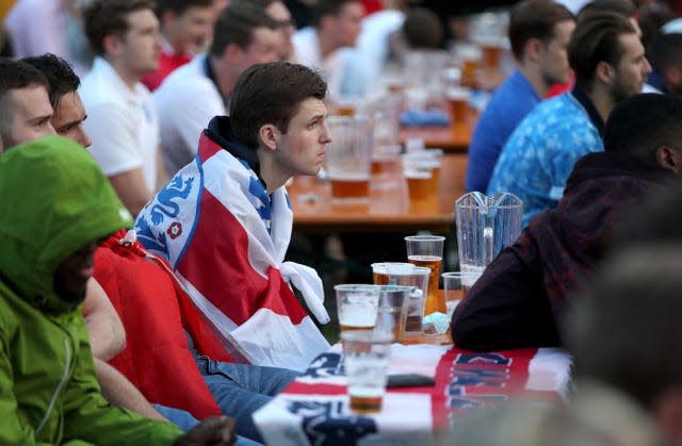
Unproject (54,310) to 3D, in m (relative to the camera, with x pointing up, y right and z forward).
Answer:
(-0.16, -0.53, 4.75)

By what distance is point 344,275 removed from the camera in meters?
13.8

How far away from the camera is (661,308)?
103 inches

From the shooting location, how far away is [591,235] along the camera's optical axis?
212 inches

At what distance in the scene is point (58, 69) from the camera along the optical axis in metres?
6.61

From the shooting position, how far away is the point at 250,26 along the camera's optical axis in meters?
12.0

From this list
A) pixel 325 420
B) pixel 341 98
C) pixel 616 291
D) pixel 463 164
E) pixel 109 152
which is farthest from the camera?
pixel 341 98

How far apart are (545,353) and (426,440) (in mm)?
1152

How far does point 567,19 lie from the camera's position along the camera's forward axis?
11352 millimetres

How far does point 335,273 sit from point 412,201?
3262 millimetres

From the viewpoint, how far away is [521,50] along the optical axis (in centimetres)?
1154

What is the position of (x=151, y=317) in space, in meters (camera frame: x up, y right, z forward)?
(-0.22, -0.43, 5.84)

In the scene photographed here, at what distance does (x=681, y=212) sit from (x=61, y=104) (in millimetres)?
3711

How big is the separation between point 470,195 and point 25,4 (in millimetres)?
10580

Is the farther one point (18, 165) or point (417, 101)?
point (417, 101)

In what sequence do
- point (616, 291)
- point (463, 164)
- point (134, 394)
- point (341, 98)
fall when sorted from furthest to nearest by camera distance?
1. point (341, 98)
2. point (463, 164)
3. point (134, 394)
4. point (616, 291)

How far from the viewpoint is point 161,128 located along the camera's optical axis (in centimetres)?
1200

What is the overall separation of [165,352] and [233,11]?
668cm

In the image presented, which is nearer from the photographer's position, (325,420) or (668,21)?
(325,420)

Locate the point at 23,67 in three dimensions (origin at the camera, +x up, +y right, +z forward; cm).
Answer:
(38, -76, 614)

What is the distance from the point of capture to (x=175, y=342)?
5887 millimetres

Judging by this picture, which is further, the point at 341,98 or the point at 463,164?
the point at 341,98

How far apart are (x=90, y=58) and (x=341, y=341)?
437 inches
